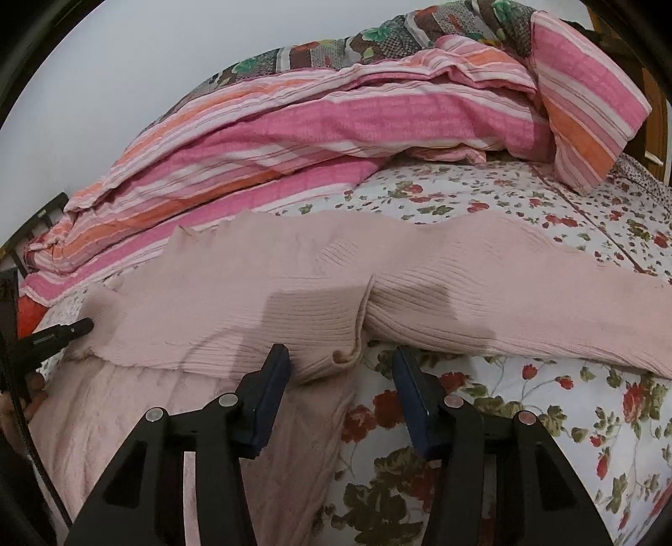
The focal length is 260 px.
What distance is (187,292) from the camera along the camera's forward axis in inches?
8.03

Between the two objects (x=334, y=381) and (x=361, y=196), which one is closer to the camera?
(x=334, y=381)

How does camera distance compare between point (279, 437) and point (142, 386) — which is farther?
point (142, 386)

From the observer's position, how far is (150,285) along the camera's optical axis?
0.799ft

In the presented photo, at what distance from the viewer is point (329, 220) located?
0.243m

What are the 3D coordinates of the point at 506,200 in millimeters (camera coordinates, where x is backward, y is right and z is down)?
(-217, 170, -87)

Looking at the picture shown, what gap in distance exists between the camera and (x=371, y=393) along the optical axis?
10.4 centimetres

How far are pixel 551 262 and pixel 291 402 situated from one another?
17.3 cm

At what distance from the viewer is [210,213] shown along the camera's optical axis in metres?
0.357

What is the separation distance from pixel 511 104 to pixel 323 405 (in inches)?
17.63

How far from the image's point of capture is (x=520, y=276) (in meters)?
0.125

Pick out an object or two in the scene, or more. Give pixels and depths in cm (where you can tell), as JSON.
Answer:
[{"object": "sweater", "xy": [294, 286], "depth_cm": 16.7}, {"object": "dark floral blanket", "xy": [336, 51]}, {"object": "matching striped pillow", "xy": [584, 105]}]

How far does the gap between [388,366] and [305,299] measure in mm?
65

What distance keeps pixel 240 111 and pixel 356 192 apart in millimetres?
220

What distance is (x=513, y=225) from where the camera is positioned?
5.88 inches

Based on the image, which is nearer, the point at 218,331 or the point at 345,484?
the point at 345,484

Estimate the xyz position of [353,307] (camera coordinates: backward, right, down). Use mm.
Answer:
(-134, 6, 11)

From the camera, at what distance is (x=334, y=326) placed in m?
0.128
